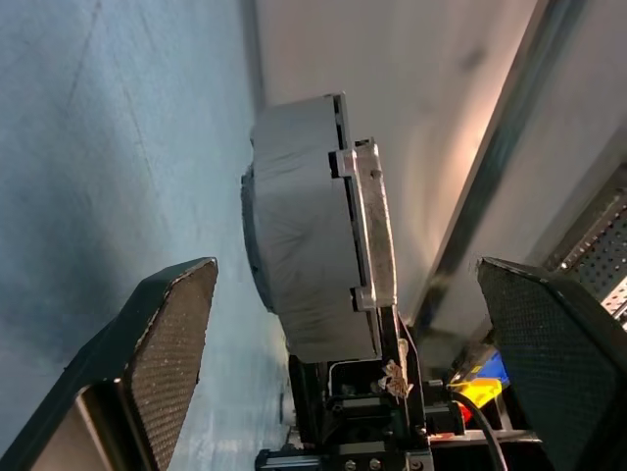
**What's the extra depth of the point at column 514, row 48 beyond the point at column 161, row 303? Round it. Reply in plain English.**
The depth of the point at column 514, row 48 minus the depth of the point at column 161, row 303 comes out to 49 cm.

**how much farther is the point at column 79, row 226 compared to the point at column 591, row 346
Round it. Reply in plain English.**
Relative to the point at column 591, row 346, the point at column 79, row 226 is further back by 7 cm.

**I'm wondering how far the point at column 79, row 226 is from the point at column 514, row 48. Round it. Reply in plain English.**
Taking depth into account, the point at column 514, row 48 and the point at column 79, row 226 are 64 cm apart.

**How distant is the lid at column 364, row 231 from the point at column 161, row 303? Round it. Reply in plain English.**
distance from the point at column 161, row 303 to the lid at column 364, row 231 is roughly 5 cm

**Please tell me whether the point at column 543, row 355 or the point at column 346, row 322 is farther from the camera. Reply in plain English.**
Ranking the point at column 543, row 355 and the point at column 346, row 322 by depth, the farther comes out as the point at column 346, row 322.

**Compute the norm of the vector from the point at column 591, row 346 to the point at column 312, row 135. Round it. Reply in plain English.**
The direct distance between the point at column 591, row 346 and the point at column 312, row 135 works out to 7 cm.

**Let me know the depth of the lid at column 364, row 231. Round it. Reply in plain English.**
In camera coordinates, the lid at column 364, row 231 has a depth of 9 cm.

